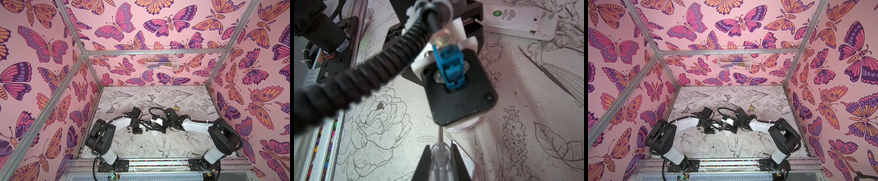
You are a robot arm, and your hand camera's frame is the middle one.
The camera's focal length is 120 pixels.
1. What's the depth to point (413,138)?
180mm from the camera.
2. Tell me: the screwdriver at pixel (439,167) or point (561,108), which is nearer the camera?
It looks like the screwdriver at pixel (439,167) is nearer.
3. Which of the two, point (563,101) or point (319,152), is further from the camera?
Point (319,152) is more distant.
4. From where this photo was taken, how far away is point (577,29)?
185mm, roughly.
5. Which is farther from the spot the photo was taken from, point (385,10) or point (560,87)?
It would be point (385,10).
